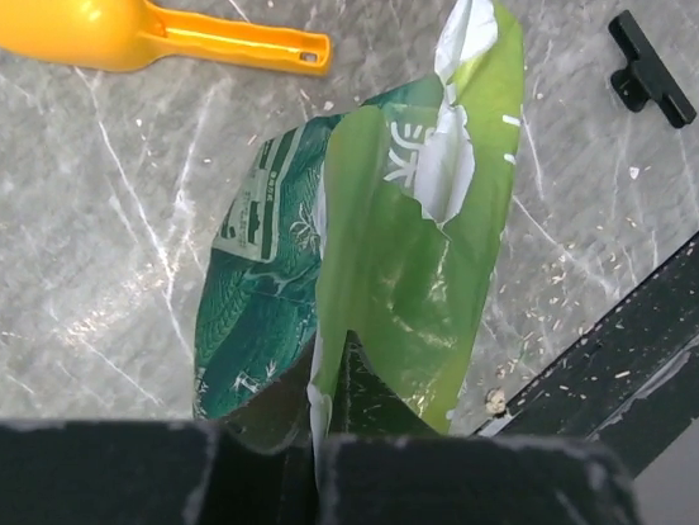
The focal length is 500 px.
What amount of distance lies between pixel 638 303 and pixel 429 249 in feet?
1.00

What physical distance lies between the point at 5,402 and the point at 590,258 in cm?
42.8

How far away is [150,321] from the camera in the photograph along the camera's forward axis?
33.6 cm

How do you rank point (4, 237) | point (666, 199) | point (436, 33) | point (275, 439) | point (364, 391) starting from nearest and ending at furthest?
point (275, 439) → point (364, 391) → point (4, 237) → point (436, 33) → point (666, 199)

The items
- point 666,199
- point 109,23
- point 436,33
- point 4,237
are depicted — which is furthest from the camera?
point 666,199

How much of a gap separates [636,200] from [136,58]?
0.38 meters

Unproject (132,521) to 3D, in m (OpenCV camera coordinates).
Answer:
(-0.013, 0.016, 0.030)

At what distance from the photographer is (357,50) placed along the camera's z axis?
356mm

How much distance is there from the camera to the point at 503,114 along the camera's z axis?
0.18 meters

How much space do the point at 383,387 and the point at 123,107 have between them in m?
0.31

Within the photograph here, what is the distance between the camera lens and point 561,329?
378 millimetres

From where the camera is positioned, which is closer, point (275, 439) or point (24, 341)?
point (275, 439)

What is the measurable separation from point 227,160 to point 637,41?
32.0cm

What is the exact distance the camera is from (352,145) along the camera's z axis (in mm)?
126

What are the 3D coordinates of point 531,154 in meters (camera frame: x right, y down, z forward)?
(0.137, -0.082, 0.373)

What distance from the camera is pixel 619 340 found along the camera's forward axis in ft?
1.26

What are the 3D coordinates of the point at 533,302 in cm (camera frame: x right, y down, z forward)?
(14.1, 3.1, 37.4)

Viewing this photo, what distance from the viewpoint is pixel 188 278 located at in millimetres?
340

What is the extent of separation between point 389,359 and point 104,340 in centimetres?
25.0

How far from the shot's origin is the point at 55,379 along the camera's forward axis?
1.076ft

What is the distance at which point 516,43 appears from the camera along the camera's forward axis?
0.19 m

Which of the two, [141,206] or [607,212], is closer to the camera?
[141,206]
